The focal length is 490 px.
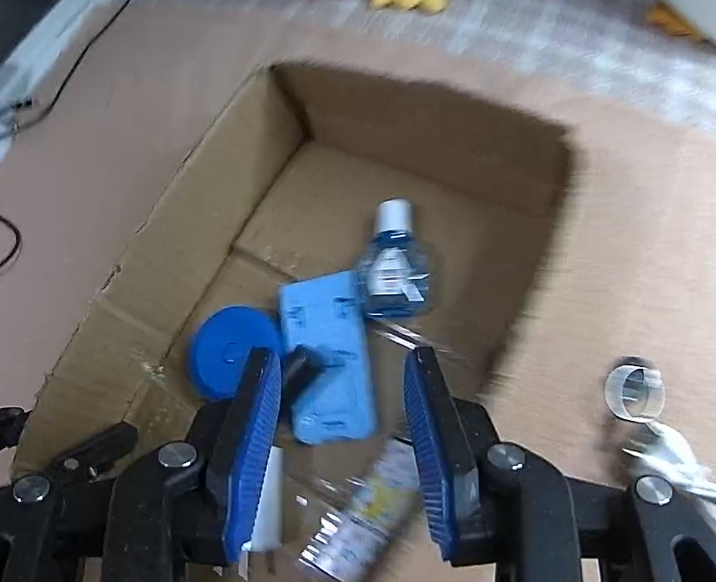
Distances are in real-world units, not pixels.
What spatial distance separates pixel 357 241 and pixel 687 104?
213mm

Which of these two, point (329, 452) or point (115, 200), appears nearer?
point (329, 452)

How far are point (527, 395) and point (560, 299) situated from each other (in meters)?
0.05

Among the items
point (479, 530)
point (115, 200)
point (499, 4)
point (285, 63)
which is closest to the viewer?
point (479, 530)

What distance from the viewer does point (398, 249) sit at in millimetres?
220

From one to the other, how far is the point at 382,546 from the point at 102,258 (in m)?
0.25

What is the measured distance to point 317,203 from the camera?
0.26 metres

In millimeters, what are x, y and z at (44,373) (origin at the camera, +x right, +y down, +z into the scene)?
(-209, 61, 283)

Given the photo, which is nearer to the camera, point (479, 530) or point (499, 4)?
point (479, 530)

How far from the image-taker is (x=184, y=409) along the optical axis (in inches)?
9.46

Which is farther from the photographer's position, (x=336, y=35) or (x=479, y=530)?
(x=336, y=35)

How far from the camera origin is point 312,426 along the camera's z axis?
0.22m

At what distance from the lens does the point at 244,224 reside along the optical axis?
0.889 feet

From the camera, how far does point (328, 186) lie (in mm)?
264

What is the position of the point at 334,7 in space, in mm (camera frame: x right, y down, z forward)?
(-17, -213, 331)

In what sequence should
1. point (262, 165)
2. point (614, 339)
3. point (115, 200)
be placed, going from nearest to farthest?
point (614, 339)
point (262, 165)
point (115, 200)

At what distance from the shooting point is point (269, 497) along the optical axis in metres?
0.20

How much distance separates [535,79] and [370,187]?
0.12 meters

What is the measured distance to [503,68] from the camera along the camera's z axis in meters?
0.27

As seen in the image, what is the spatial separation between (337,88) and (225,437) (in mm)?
194

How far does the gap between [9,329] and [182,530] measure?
0.34m

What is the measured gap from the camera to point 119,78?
1.236 ft

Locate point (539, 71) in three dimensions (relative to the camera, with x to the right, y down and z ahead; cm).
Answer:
(11.1, -12.9, 26.3)
